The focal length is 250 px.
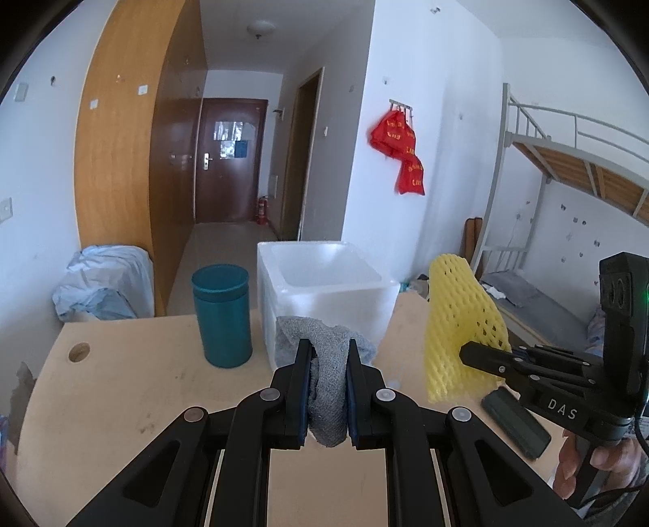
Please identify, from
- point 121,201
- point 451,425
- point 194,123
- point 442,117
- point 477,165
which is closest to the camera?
point 451,425

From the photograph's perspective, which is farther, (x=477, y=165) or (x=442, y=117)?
(x=477, y=165)

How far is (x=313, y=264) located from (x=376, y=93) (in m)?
1.487

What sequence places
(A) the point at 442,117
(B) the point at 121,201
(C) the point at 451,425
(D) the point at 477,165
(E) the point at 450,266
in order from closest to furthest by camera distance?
(C) the point at 451,425 < (E) the point at 450,266 < (B) the point at 121,201 < (A) the point at 442,117 < (D) the point at 477,165

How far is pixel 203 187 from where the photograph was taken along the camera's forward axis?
3335 millimetres

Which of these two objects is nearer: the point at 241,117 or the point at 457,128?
the point at 457,128

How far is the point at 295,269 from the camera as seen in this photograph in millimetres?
438

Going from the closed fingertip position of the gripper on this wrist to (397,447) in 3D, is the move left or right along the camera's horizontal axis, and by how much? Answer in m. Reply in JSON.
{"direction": "right", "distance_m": 0.019}

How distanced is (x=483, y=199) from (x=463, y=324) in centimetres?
259.4

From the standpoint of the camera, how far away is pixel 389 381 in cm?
37.4

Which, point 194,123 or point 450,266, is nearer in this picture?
point 450,266

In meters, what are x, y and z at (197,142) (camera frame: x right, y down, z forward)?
(-1.948, -2.110, 2.963)

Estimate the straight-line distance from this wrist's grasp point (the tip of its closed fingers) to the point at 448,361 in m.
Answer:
0.098

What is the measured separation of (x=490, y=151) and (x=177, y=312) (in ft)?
10.236

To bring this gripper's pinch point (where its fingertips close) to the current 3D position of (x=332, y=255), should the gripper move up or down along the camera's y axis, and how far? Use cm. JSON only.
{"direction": "up", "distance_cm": 8.3}

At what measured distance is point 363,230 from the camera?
5.659 ft

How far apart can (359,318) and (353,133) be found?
148.3cm

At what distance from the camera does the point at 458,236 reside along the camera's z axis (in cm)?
216.1

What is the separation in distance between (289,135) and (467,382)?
312.8 cm

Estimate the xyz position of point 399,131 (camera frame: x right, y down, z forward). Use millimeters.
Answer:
(464, -957, 1337)

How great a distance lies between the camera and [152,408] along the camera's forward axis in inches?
10.03

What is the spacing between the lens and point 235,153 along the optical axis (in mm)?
3294

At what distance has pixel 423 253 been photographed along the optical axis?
2069 mm

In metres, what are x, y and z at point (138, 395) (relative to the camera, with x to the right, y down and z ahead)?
(-0.280, 0.169, 0.265)

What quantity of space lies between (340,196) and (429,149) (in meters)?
0.813

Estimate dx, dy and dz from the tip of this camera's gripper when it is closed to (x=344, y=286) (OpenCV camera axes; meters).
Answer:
(0.023, -0.029, 0.180)

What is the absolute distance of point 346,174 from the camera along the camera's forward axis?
1555 millimetres
